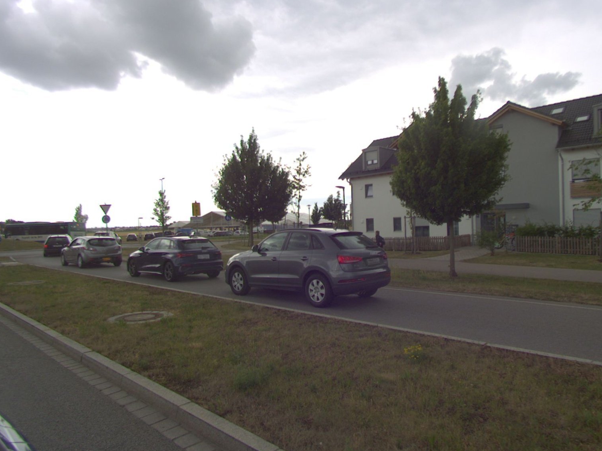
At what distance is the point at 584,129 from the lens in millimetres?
23509

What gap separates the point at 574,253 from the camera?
2017 centimetres

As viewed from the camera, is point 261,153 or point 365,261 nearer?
point 365,261

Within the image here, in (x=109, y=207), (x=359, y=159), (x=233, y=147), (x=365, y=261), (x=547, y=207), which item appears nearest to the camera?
(x=365, y=261)

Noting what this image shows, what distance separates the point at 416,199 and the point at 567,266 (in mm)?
7526

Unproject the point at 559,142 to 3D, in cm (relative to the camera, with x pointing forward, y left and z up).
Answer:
(2365, -1580, 492)

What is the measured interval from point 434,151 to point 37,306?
11.6 meters

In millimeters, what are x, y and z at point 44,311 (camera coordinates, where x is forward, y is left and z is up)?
(7457, 4651, -1518)

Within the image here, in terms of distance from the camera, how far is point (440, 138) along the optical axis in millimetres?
13279

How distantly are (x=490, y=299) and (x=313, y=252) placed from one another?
3806mm

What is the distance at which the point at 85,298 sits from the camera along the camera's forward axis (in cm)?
902

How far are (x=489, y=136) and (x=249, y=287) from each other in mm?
9931

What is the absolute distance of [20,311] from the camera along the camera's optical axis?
759 cm

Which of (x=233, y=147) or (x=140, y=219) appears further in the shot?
(x=140, y=219)

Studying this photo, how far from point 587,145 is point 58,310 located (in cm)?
2623

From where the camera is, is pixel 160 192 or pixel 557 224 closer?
pixel 557 224

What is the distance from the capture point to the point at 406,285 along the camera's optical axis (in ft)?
34.7

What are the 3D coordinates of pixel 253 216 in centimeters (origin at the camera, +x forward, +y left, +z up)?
(2260, 262, 52)

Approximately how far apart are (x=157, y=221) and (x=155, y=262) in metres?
26.8

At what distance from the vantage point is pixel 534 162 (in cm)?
2479

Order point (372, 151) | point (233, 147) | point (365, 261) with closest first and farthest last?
point (365, 261)
point (233, 147)
point (372, 151)

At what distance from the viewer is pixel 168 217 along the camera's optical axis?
124 ft

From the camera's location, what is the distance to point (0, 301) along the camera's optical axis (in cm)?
893
